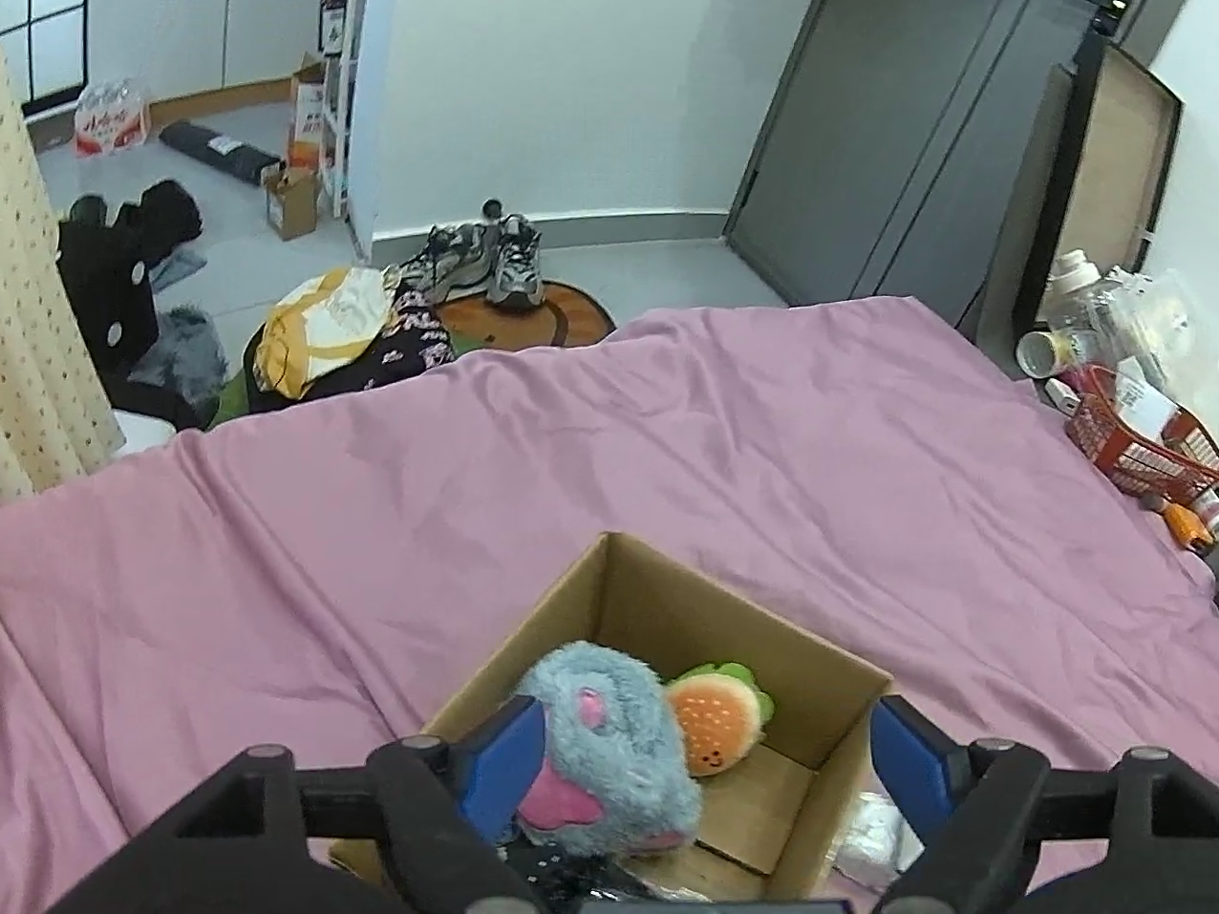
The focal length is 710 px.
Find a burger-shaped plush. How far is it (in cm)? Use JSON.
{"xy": [719, 705], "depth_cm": 31.8}
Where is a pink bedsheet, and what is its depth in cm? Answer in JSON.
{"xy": [300, 576], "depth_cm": 34.1}
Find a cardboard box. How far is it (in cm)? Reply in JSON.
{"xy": [295, 188], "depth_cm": 114.1}
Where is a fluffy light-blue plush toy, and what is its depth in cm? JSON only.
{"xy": [613, 787], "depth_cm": 24.5}
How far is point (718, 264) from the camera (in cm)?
160.7
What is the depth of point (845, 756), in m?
0.303
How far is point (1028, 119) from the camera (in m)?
0.989
